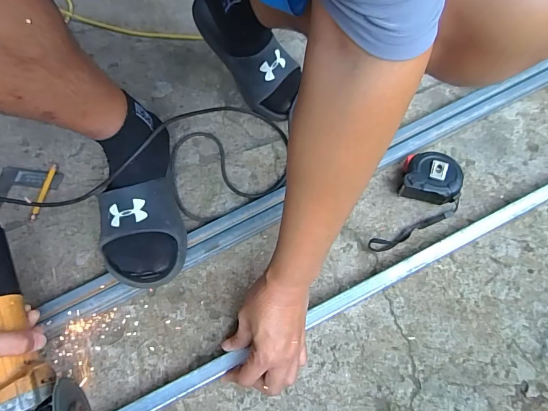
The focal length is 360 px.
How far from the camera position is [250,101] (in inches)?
25.22

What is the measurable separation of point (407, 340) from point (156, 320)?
1.071 feet

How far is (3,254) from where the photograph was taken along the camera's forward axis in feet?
1.363

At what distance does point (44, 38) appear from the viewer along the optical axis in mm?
279

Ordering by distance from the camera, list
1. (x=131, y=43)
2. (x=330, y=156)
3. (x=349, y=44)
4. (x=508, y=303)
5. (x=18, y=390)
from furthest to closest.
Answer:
(x=131, y=43)
(x=508, y=303)
(x=18, y=390)
(x=330, y=156)
(x=349, y=44)

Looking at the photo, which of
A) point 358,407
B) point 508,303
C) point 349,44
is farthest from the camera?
point 508,303

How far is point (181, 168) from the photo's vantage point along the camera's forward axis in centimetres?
59.8

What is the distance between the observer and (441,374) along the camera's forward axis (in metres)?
0.443

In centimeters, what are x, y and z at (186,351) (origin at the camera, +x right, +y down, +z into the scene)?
(-11.2, 18.6, 46.2)

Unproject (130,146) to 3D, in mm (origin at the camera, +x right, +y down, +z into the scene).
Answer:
(-191, -79, 482)

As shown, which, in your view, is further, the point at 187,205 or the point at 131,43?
the point at 131,43

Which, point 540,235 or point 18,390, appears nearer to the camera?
point 18,390

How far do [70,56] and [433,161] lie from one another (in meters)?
0.478

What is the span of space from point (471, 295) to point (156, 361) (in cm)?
42.1

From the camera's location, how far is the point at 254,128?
2.074 feet

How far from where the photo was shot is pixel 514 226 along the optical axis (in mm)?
535

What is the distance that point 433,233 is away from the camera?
0.530m

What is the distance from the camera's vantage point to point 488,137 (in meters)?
0.610

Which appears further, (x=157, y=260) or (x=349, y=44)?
(x=157, y=260)

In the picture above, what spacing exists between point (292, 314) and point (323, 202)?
0.484 ft

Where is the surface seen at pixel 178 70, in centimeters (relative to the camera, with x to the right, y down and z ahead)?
(-18.5, -26.0, 70.0)

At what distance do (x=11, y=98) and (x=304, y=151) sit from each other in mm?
250

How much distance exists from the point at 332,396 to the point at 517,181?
43.3cm
